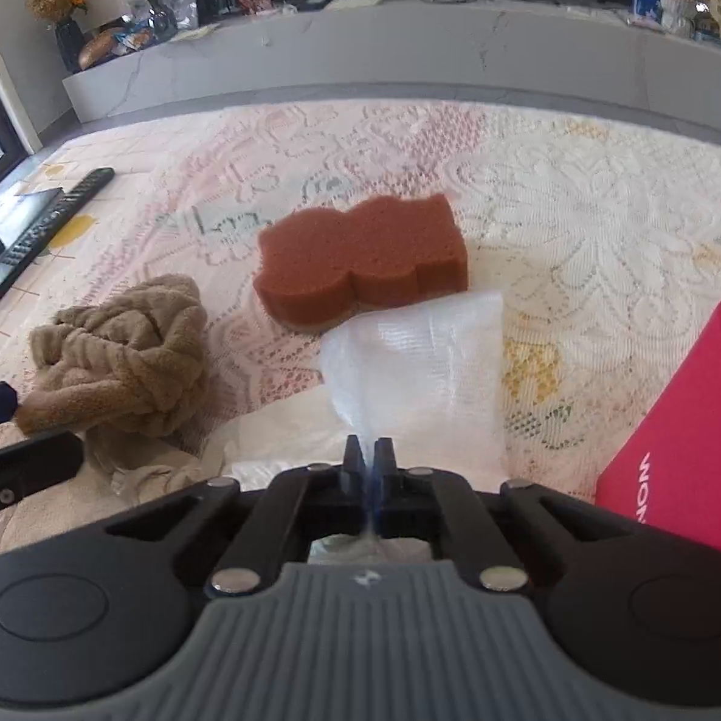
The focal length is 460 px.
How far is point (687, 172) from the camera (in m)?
0.322
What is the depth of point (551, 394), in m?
0.216
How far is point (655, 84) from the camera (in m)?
1.138
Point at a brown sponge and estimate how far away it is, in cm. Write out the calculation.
Position in the image: (363, 259)
Edge pixels: (254, 287), (459, 228)
Size in the image = √((459 - 254)² + (287 - 228)²) = 213 px
Real size ≈ 11.8 cm
Distance = focal length · real size / size in the image = 460 · 11.8 / 213 = 25.5 cm
